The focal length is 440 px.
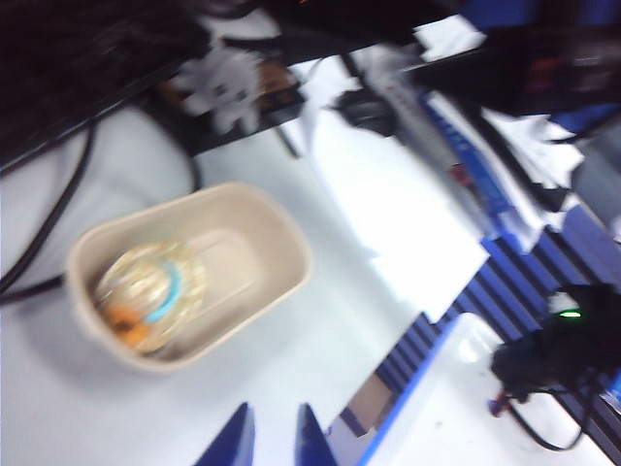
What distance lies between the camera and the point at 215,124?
431 mm

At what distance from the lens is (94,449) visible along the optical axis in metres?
0.268

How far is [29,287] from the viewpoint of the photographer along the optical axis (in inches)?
11.32

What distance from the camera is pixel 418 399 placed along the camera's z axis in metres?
0.424

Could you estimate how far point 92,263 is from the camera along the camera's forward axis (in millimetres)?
296

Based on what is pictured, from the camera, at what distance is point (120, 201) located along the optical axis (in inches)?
14.62

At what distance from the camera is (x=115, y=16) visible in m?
0.419

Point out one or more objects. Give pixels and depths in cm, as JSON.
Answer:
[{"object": "paper lunch box", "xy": [282, 252], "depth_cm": 39.1}]

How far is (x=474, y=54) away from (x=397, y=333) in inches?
11.07

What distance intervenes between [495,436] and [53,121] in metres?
0.495

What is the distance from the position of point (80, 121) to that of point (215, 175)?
0.130 metres

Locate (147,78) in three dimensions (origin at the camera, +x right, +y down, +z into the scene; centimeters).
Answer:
(-16.3, -14.9, 42.3)

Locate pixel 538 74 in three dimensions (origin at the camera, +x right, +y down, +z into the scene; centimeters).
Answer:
(14.6, -10.7, 29.5)

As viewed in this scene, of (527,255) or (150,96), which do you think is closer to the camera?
(150,96)

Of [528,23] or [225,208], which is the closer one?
[528,23]

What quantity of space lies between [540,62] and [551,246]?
2.367 ft

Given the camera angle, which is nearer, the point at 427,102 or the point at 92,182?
the point at 92,182

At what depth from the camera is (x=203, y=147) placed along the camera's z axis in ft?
1.464
